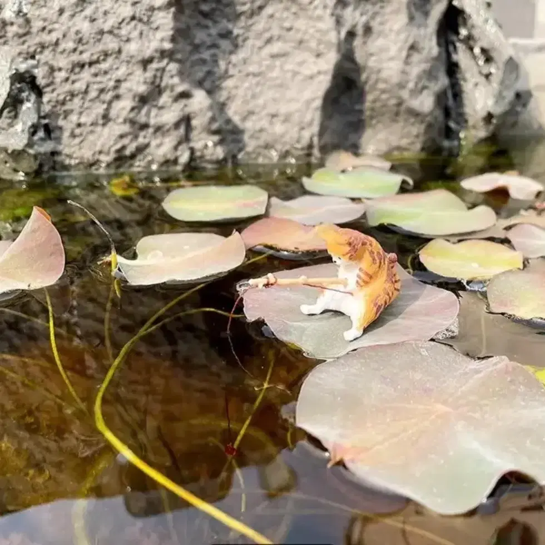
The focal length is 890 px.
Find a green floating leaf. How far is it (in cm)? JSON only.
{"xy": [429, 213], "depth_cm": 31.5}
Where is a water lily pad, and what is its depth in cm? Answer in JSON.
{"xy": [330, 326], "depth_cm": 23.2}
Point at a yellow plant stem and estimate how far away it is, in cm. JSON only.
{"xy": [58, 357], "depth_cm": 23.2}
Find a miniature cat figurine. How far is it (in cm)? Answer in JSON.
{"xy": [359, 278], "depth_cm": 22.7}
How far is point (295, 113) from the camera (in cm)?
41.3
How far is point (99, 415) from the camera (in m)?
0.211
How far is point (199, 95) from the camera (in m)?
0.393
